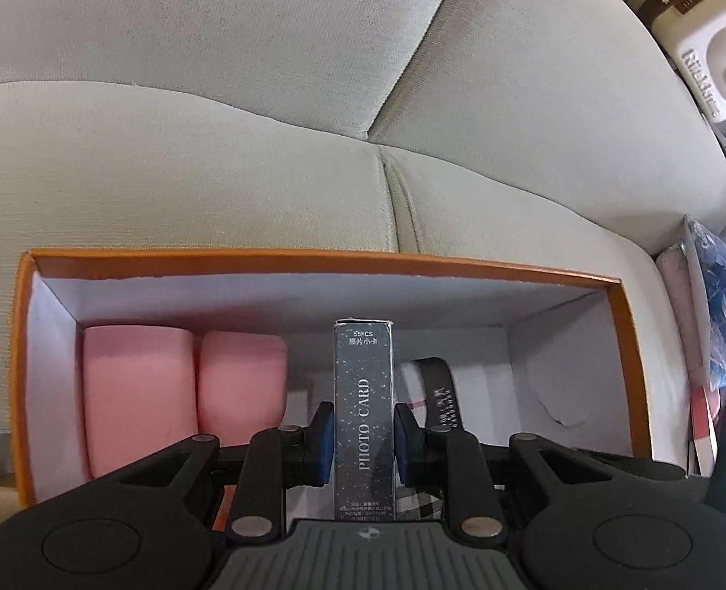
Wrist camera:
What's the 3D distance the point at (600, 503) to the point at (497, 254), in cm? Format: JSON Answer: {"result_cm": 30.4}
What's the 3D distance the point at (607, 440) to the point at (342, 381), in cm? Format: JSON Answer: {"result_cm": 18.8}
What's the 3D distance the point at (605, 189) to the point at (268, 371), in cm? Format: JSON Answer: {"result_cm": 51.6}
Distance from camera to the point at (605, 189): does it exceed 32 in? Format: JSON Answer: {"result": false}
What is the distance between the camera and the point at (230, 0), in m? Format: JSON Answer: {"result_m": 0.226}
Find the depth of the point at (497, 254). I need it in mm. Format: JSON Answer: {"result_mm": 341}
